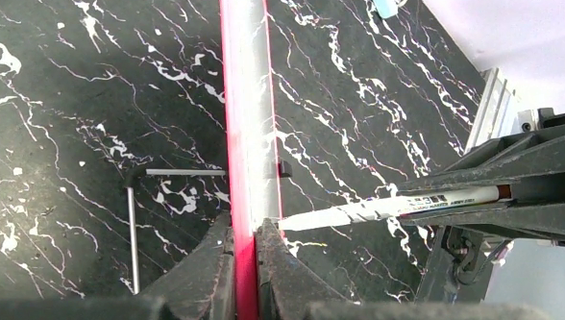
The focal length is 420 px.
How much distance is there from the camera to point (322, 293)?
0.261 feet

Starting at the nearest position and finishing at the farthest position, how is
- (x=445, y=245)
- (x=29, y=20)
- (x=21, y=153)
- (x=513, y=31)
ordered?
(x=21, y=153), (x=29, y=20), (x=445, y=245), (x=513, y=31)

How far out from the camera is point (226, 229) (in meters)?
0.124

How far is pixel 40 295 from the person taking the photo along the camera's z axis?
30.0 centimetres

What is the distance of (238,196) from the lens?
12.6 cm

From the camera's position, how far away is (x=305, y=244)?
17.97 inches

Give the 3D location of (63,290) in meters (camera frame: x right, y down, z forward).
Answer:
(-0.172, 0.103, 0.310)

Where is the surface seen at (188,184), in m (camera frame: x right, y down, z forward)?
(-0.090, 0.023, 0.392)

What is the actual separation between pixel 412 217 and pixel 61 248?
10.44 inches

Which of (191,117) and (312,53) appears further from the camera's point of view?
(312,53)

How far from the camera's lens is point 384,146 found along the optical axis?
0.570 m

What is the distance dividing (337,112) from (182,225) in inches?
9.92

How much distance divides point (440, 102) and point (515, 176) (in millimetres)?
493

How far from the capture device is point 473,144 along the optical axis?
697 mm

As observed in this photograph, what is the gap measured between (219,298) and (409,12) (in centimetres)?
68.5

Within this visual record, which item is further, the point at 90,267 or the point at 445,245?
the point at 445,245

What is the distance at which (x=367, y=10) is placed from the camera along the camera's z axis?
2.010ft

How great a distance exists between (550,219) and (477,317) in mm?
197

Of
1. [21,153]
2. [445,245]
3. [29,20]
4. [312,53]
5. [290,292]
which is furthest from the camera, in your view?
[445,245]

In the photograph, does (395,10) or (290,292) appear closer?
(290,292)

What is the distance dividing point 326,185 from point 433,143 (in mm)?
231

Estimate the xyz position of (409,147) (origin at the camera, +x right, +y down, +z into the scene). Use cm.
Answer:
(17.8, -1.7, 59.9)

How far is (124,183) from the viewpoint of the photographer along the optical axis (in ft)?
1.171
